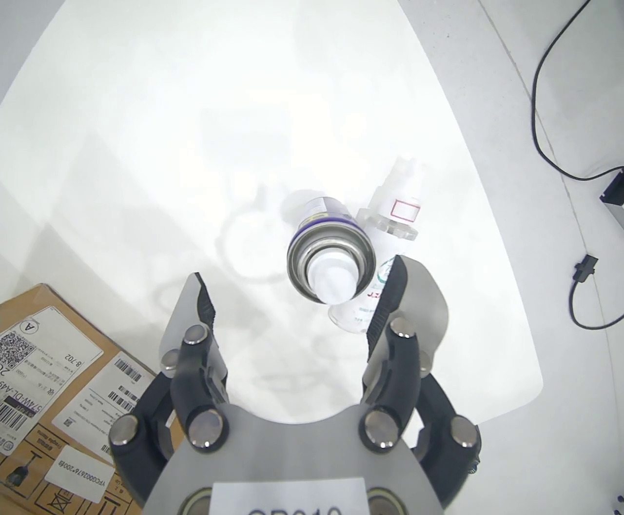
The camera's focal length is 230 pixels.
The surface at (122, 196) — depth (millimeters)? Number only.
201
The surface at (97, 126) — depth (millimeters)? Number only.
179
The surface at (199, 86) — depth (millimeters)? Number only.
167
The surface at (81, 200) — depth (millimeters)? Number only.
204
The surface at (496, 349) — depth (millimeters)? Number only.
243
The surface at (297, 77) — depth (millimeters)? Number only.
162
